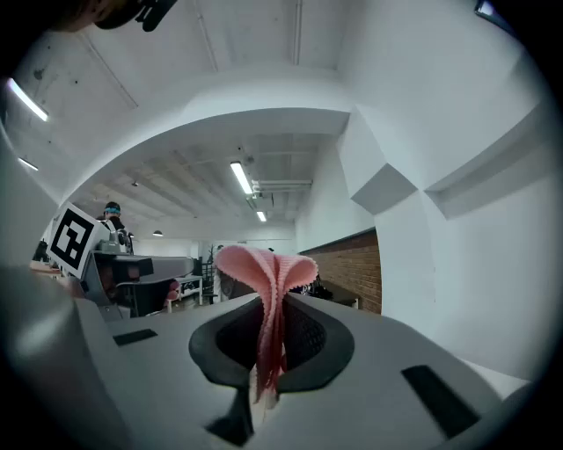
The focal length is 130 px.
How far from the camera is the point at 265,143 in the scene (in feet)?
7.658

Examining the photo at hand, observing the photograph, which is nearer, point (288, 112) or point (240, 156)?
point (288, 112)

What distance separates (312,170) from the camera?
2.686 metres

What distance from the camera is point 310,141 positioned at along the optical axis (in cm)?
207.9

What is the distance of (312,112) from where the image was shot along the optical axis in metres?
0.755

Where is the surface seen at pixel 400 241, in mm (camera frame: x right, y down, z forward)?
(688, 85, 598)

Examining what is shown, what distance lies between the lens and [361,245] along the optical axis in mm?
1318

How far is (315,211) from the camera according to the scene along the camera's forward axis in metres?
2.677

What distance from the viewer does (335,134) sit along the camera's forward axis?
919mm

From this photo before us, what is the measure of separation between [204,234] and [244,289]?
4296 mm

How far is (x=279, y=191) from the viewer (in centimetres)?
304.3

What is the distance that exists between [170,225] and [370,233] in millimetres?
7035

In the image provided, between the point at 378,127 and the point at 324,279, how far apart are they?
8.635 ft

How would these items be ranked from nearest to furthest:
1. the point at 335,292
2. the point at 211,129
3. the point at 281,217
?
the point at 211,129
the point at 335,292
the point at 281,217

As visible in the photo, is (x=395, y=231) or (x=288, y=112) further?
(x=288, y=112)

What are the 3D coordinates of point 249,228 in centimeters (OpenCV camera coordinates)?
(-121.0, 7.8, 537.6)

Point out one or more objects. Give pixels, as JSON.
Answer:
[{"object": "cloth", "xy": [265, 268]}]

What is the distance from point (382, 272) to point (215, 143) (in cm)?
324.9
